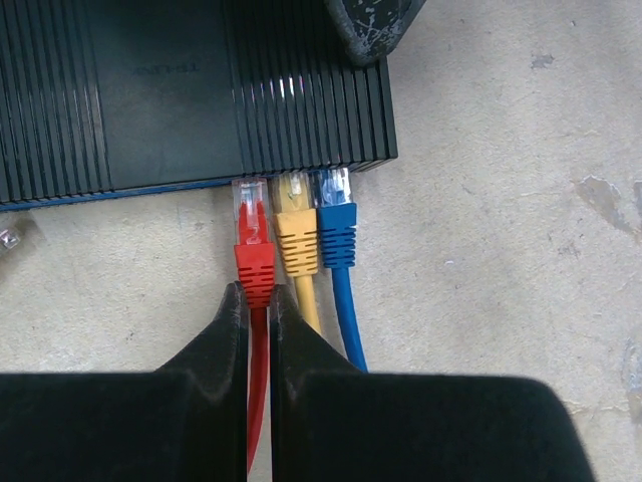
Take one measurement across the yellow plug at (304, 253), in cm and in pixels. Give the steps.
Real size ~ 1.2 cm
Endpoints: (282, 255), (317, 252)
Size in the image = sqrt((317 - 282)**2 + (255 - 252)**2) = 35 px
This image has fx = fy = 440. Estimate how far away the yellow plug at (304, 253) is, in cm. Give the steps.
Distance = focal length * real size / size in the image = 440 * 1.2 / 35 = 15.1 cm
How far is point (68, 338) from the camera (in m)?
0.150
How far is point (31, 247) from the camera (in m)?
0.147
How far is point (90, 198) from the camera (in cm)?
13.8
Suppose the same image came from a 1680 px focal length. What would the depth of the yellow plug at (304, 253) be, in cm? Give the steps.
Distance = focal length * real size / size in the image = 1680 * 1.2 / 35 = 57.6 cm
